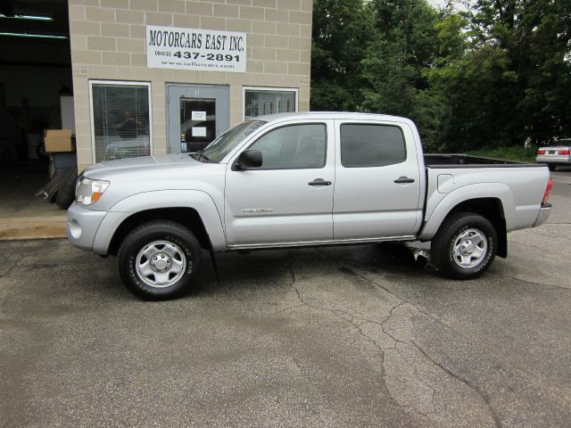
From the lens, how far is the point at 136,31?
920cm

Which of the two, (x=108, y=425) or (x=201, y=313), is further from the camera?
(x=201, y=313)

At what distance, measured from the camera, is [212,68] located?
966 cm

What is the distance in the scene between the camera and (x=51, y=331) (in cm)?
433

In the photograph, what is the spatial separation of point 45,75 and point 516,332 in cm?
2135

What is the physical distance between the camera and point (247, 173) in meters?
5.11

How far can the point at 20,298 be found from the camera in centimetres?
511

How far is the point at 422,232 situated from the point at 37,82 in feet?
65.4

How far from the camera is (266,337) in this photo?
4.28 metres

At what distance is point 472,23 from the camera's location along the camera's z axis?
98.4 ft

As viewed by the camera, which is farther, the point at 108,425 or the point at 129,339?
the point at 129,339

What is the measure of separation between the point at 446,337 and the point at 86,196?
366 cm

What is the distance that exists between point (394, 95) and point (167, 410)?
2237cm

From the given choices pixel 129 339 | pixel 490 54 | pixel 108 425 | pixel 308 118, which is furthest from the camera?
pixel 490 54

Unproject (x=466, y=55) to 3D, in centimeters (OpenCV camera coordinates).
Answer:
(1038, -910, 2869)

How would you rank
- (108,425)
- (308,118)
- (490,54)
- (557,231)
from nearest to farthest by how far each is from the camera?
(108,425) → (308,118) → (557,231) → (490,54)

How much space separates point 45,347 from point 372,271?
3.74 metres

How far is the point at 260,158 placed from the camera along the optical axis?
16.3 feet

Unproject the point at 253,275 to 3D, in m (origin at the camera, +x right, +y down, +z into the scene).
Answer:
(-0.38, 0.74, 5.95)

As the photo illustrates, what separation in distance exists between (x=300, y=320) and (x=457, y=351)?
1.39 meters

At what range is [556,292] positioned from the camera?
5.67 metres

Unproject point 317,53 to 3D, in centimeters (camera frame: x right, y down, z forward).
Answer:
(201, -1022, 3170)

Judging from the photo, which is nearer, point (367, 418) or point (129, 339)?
point (367, 418)
